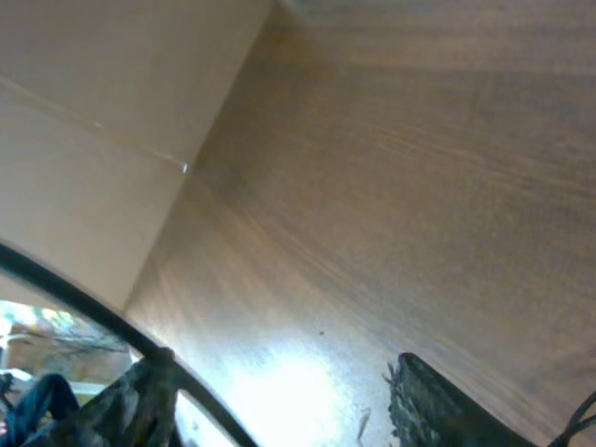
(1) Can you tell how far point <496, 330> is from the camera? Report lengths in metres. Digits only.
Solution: 0.304
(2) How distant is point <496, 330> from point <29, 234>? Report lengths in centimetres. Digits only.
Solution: 83.7
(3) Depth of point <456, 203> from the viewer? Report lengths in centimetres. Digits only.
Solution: 36.6
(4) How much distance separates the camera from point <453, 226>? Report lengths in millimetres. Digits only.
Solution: 359
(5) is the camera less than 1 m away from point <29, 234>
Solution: yep
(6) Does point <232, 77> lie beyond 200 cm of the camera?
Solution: nope
